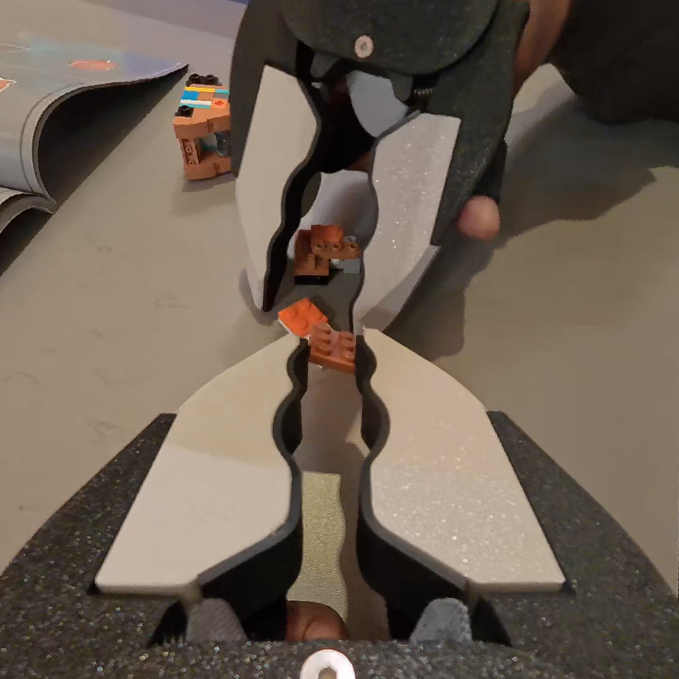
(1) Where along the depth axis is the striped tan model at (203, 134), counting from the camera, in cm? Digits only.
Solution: 24.4
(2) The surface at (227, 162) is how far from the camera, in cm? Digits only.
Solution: 26.5
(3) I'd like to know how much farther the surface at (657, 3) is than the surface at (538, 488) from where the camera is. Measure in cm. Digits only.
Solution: 15.1
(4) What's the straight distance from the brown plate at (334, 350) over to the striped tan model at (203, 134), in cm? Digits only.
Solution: 16.4
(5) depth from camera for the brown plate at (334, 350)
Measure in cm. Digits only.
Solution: 14.1
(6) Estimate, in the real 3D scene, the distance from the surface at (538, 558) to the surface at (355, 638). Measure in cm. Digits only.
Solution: 10.0
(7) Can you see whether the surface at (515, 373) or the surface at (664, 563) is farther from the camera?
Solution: surface at (515, 373)
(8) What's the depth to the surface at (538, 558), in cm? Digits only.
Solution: 6.4
